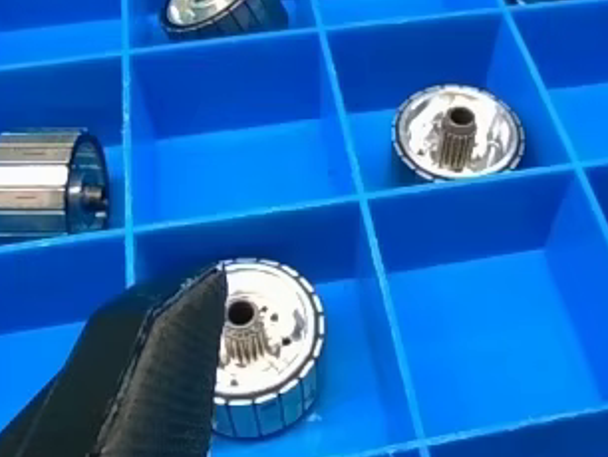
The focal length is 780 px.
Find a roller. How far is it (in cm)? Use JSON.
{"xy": [259, 346], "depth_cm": 16.8}
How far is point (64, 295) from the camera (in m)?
0.180
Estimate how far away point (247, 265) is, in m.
0.177
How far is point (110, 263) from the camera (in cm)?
17.5
